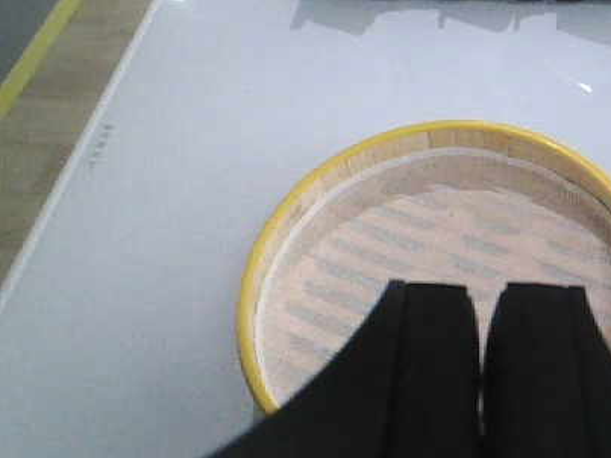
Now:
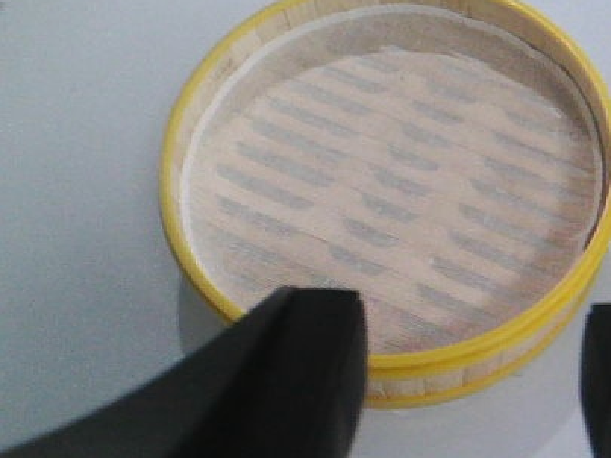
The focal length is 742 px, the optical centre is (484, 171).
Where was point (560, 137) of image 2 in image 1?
[600, 264]
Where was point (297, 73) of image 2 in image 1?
[357, 215]
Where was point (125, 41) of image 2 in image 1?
[202, 192]
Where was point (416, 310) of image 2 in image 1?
hidden
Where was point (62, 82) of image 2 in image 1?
[147, 232]
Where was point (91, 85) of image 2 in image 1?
[172, 234]
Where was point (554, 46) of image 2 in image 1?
[590, 180]
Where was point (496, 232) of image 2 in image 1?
hidden
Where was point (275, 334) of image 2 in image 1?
on the gripper
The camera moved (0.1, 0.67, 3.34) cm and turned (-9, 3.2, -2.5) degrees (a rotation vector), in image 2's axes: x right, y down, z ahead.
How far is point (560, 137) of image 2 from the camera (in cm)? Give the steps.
Same point in image 1: (600, 264)
Lens distortion: small
Corrected for the turn = (600, 264) rotated by (9, -3.2, 2.5) degrees = (556, 151)
Disparity in y = 151 - 137 = 14 px
Pixels from centre = 151 - 171 = -20 px
Depth = (focal length * move down - pixels from centre * move ahead) / disparity = (742 * 0.67 - (-20) * 3.34) / 14 = (497.14 - (-66.8)) / 14 = 563.94 / 14 = 40.3 cm
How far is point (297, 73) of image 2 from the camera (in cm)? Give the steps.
Same point in image 1: (357, 215)
Lens distortion: small
Corrected for the turn = (357, 215) rotated by (9, -3.2, 2.5) degrees = (314, 91)
Disparity in y = 91 - 73 = 18 px
Pixels from centre = 91 - 171 = -80 px
Depth = (focal length * move down - pixels from centre * move ahead) / disparity = (742 * 0.67 - (-80) * 3.34) / 18 = (497.14 - (-267.2)) / 18 = 764.34 / 18 = 42.5 cm
